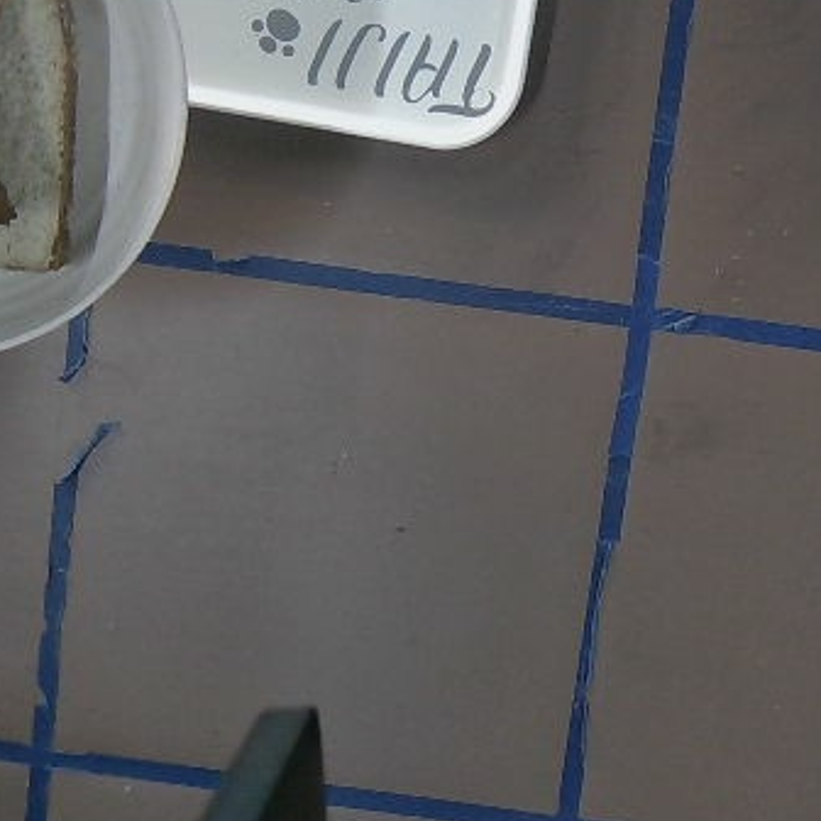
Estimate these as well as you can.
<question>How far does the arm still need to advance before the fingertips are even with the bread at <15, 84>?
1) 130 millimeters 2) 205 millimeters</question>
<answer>2) 205 millimeters</answer>
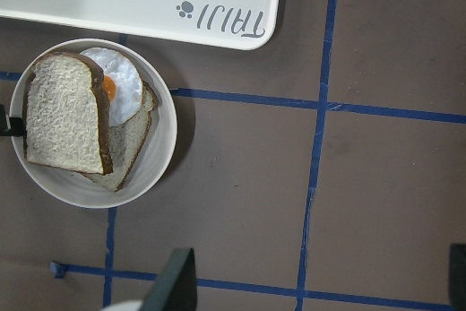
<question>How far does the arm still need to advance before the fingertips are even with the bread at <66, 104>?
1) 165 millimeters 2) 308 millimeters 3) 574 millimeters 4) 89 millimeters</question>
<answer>2) 308 millimeters</answer>
